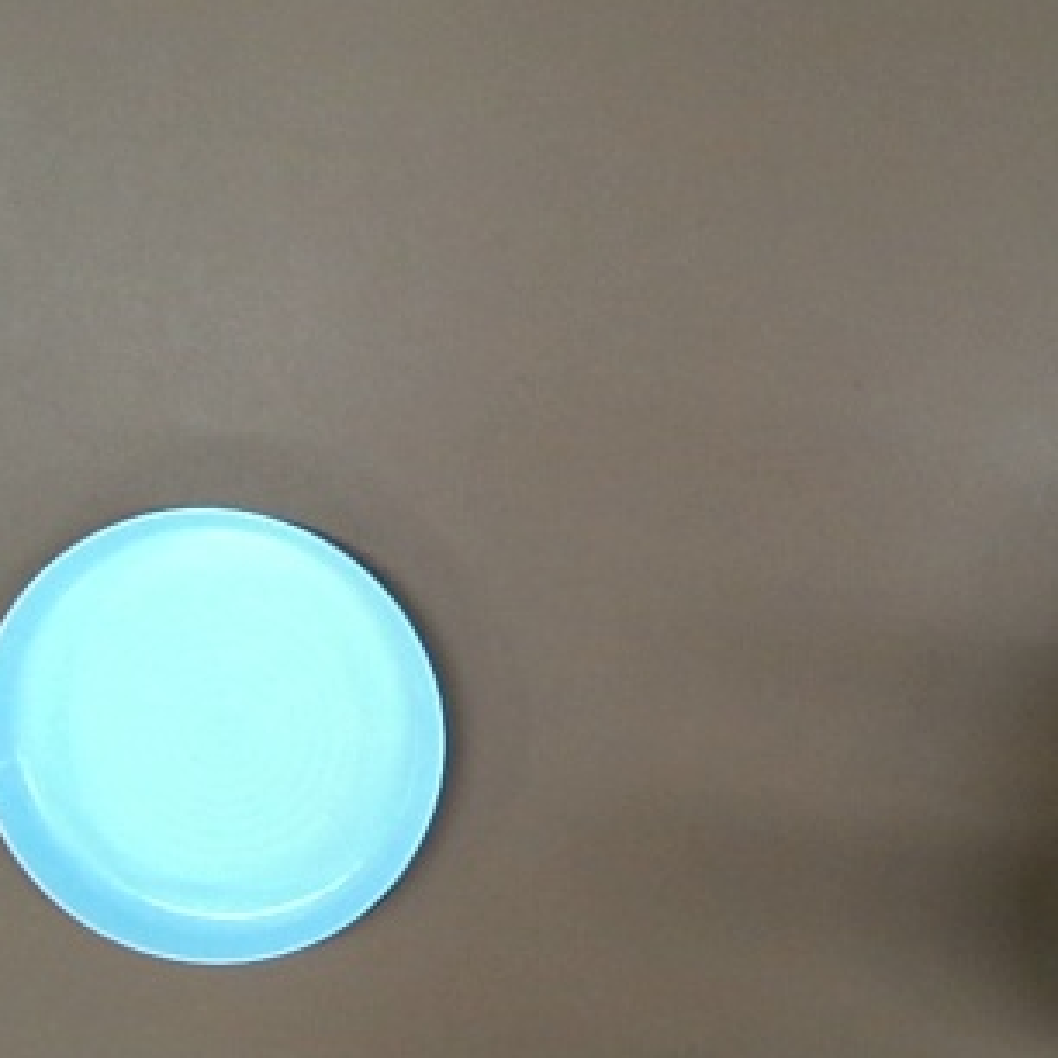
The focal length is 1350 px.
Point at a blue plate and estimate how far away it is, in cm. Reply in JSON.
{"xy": [205, 734], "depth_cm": 54.9}
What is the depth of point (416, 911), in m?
0.57
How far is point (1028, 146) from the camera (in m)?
0.53
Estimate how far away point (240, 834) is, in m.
0.55
